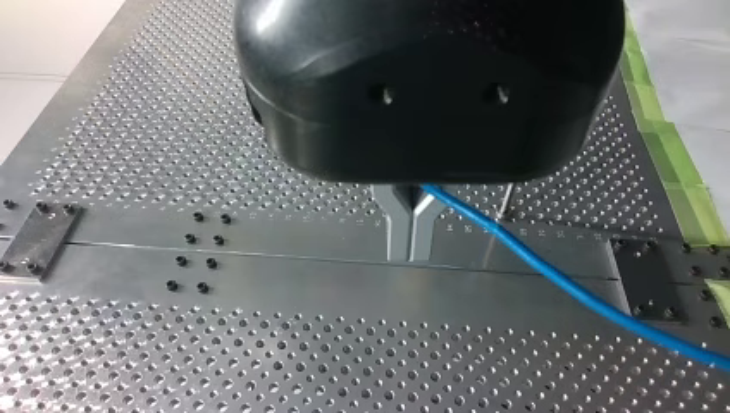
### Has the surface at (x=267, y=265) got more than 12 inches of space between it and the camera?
yes

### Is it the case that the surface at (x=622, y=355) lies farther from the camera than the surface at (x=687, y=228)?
no

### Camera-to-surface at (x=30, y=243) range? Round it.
21 inches

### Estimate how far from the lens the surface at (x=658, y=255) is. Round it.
22 inches

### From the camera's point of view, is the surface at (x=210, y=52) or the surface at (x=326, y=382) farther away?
the surface at (x=210, y=52)

